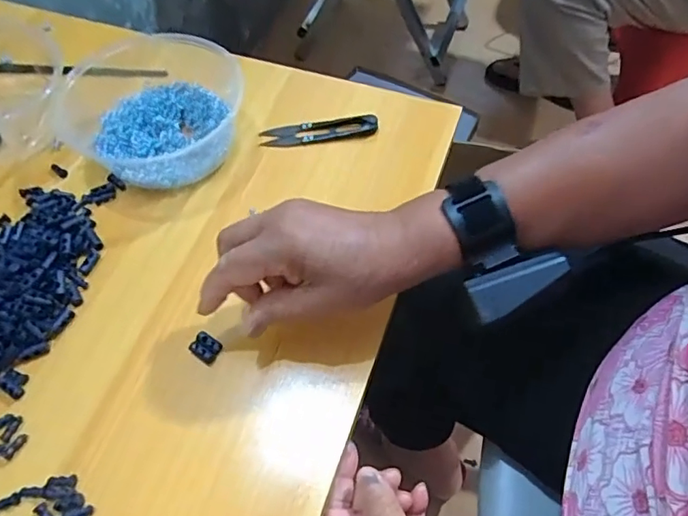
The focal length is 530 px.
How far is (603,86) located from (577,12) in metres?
0.15

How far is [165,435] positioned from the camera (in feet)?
1.13

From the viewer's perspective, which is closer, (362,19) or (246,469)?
(246,469)

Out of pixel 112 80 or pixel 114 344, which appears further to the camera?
pixel 112 80

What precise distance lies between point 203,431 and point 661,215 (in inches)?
12.67

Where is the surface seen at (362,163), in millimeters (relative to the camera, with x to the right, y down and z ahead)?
(18, -85, 487)

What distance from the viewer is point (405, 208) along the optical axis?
13.45 inches

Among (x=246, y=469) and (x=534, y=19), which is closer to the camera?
(x=246, y=469)

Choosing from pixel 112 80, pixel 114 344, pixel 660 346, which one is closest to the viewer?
pixel 660 346

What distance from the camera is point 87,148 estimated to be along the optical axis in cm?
46.3

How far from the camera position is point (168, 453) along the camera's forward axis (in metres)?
0.34

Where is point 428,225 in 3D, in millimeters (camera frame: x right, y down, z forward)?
(52, -20, 325)

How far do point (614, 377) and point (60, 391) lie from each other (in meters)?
0.36

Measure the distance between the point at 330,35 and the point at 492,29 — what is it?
411 millimetres

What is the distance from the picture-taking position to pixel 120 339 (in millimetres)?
379

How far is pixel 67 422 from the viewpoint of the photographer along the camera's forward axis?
1.148 ft

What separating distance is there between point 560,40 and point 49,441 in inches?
31.85

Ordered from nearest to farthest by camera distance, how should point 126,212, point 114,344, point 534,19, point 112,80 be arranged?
point 114,344
point 126,212
point 112,80
point 534,19

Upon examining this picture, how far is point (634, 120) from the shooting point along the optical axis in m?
0.31

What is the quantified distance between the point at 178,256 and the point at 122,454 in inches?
5.94

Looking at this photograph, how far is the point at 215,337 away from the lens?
37.3 centimetres

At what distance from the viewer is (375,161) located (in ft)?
1.60

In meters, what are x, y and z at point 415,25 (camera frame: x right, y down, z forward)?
(0.154, -0.492, 1.153)
